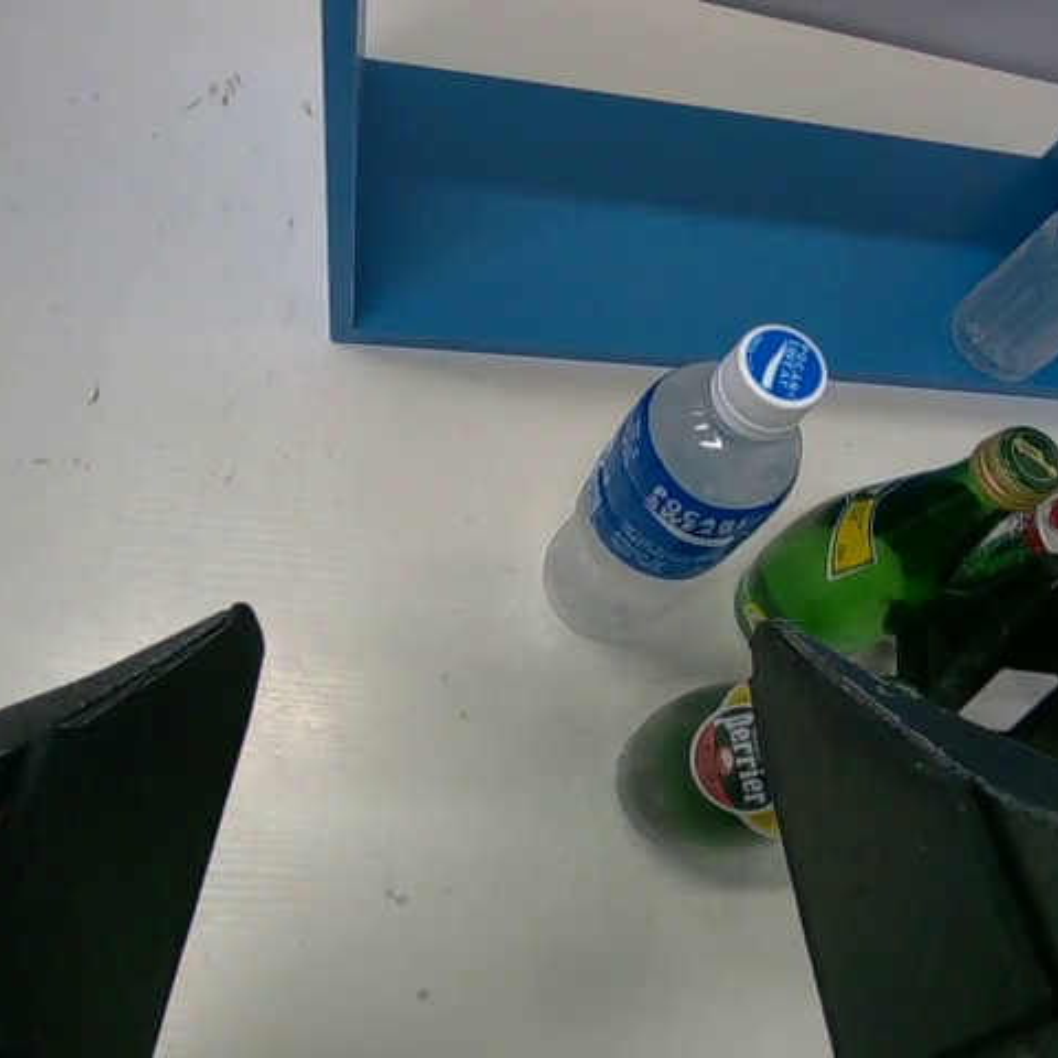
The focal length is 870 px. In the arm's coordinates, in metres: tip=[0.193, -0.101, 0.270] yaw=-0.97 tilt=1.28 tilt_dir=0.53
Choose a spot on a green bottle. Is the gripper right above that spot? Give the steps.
Green bottle: pixel (865, 556)
Spot straight below the gripper: (387, 792)
Error right in the picture ≈ 0.176 m
Error up in the picture ≈ 0.087 m
Picture right, in the arm's axes = (cos(yaw), sin(yaw)) = (cos(-0.97), sin(-0.97)) = (0.565, -0.825)
Picture up, in the arm's axes = (-sin(yaw), cos(yaw)) = (0.825, 0.565)
Move = error right × picture right + error up × picture up = 0.176 × (0.565, -0.825) + 0.087 × (0.825, 0.565) = (0.171, -0.096) m
Goal = tip + move = (0.193, -0.101) + (0.171, -0.096) = (0.364, -0.197) m
Distance to move = √(0.171² + (-0.096)²) = 0.196 m
Lined up (within 0.02 m)? 0.196 ≥ 0.02, so no
